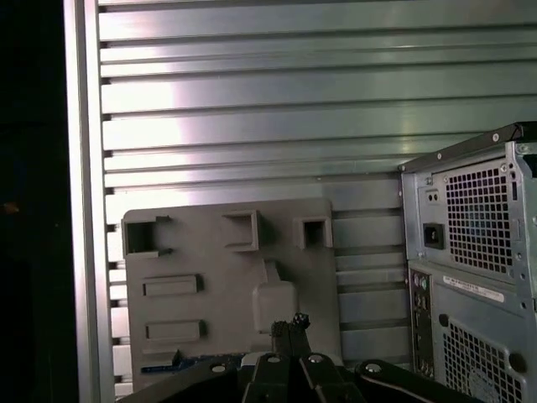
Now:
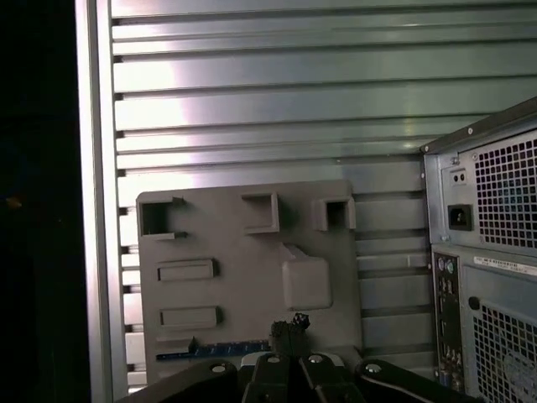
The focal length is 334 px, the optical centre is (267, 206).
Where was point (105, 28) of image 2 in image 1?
[93, 51]
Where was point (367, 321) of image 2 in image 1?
[347, 334]
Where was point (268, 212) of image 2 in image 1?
[249, 230]
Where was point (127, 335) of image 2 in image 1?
[114, 347]
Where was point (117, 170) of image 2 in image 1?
[105, 188]
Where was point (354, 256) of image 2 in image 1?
[334, 272]
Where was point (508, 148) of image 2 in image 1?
[473, 174]
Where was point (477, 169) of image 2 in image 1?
[448, 191]
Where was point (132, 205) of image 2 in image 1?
[119, 222]
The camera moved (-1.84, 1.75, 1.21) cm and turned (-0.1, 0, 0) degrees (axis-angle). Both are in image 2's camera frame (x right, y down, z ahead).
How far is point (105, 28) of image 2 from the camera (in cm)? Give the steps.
Match in image 1: (93, 51)
Lens distortion: small
With the camera's turn undone = (93, 51) rotated by (0.1, 0, 0) degrees = (93, 50)
Disparity in y = 50 − 28 = 22 px
Pixels from centre = 50 − 206 = -156 px
Depth = (focal length × move down − pixels from centre × move ahead) / disparity = (334 × 1.75 − (-156) × 1.21) / 22 = (584.5 − (-188.76)) / 22 = 773.26 / 22 = 35.1 cm
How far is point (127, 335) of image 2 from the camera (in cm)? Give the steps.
Match in image 1: (114, 347)
Lens distortion: small
With the camera's turn undone = (114, 347) rotated by (0.1, 0, 0) degrees = (114, 346)
Disparity in x = 114 − 127 = -13 px
Pixels from centre = 114 − 267 = -153 px
Depth = (focal length × move right − pixels from centre × move ahead) / disparity = (334 × (-1.84) − (-153) × 1.21) / (-13) = (-614.56 − (-185.13)) / (-13) = -429.43 / (-13) = 33.0 cm
